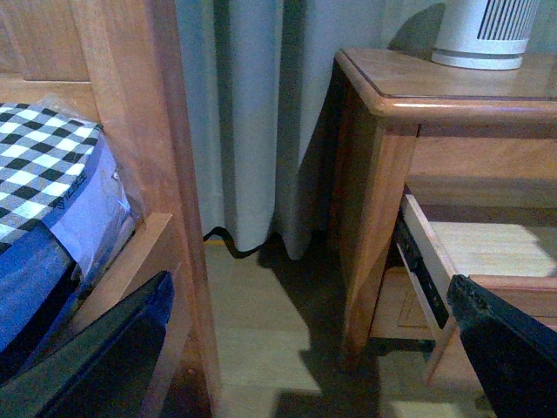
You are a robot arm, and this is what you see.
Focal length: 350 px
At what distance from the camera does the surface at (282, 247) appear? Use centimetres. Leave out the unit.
94.8

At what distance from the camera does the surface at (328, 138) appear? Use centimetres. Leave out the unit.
76.4

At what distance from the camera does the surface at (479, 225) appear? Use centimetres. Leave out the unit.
41.5

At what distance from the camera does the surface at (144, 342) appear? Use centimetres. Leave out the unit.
8.5

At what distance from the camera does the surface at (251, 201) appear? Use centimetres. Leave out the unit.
82.9

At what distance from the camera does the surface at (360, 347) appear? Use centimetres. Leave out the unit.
59.2

